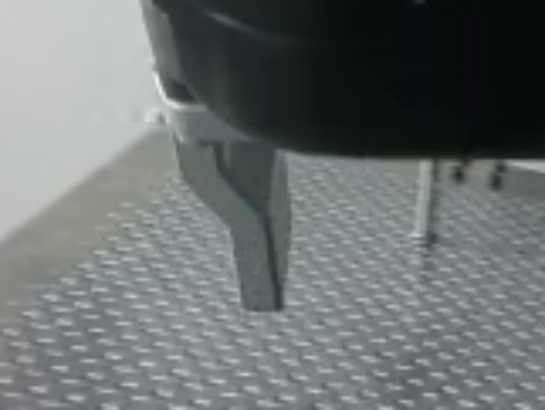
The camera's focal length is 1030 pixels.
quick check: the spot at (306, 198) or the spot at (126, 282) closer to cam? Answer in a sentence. Weighing the spot at (306, 198) against the spot at (126, 282) for camera distance, the nearer is the spot at (126, 282).
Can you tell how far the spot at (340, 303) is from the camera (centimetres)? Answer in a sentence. Seen from the camera, the spot at (340, 303) lies at a depth of 62.9 centimeters.
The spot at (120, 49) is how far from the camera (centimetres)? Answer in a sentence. In this image, the depth of the spot at (120, 49) is roughly 143.8 centimeters.
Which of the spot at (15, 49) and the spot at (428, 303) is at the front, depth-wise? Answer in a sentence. Of the spot at (15, 49) and the spot at (428, 303), the shallower in depth is the spot at (428, 303).
